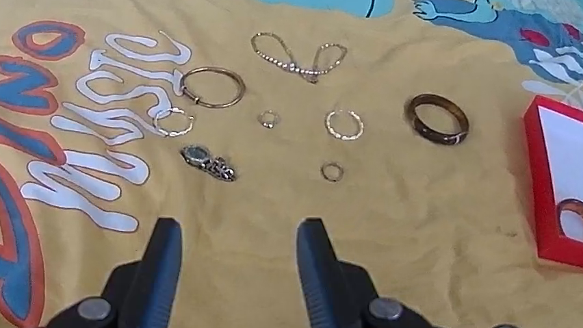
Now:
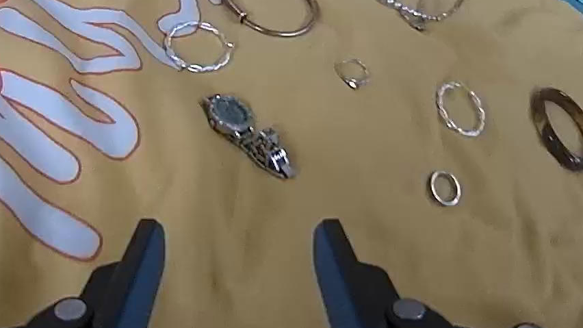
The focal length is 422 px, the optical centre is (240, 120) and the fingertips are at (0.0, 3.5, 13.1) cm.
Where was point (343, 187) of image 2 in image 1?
[267, 180]
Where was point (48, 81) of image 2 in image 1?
[94, 151]
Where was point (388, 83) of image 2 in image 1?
[292, 119]
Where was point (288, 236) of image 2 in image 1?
[236, 207]
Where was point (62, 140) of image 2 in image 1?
[108, 178]
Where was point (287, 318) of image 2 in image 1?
[240, 245]
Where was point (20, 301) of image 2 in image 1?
[103, 259]
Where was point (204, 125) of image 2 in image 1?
[183, 162]
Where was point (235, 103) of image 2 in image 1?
[198, 148]
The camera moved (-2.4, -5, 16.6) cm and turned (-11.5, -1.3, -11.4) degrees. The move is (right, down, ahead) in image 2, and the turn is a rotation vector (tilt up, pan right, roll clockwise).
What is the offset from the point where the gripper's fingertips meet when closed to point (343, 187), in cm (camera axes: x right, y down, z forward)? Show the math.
In image 1: (267, 180)
Lens distortion: small
With the camera's turn undone = (267, 180) rotated by (11.5, 1.3, 11.4) degrees = (272, 101)
Parallax in y = 101 - 187 = -86 px
Pixels from centre = 101 - 120 = -19 px
Depth = (focal length * move down - pixels from centre * move ahead) / parallax = (422 * (-5) - (-19) * 16.6) / (-86) = (-2110 - (-315.4)) / (-86) = -1794.6 / (-86) = 20.9 cm
Right of the camera ≈ 5.3 cm
Down from the camera ≈ 3.4 cm
Offset = (right, down, depth) - fingertips = (5.3, 3.4, 20.9) - (0.0, 3.5, 13.1) = (5.3, -0.1, 7.8) cm
Between the fingers? no
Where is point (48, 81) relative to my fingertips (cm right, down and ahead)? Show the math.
In image 1: (94, 151)
Lens distortion: significant, but it mostly cancels in the depth
With the camera's turn undone = (94, 151) rotated by (11.5, 1.3, 11.4) degrees = (108, 38)
Parallax in x = 108 - 48 = 60 px
Pixels from centre = 108 - 240 = -132 px
Depth = (focal length * move right - pixels from centre * move ahead) / parallax = (422 * (-2.4) - (-132) * 16.6) / 60 = (-1012.8 - (-2191.2)) / 60 = 1178.4 / 60 = 19.6 cm
Right of the camera ≈ -9.7 cm
Down from the camera ≈ -2.0 cm
Offset = (right, down, depth) - fingertips = (-9.7, -2.0, 19.6) - (0.0, 3.5, 13.1) = (-9.7, -5.5, 6.5) cm
Between the fingers? no
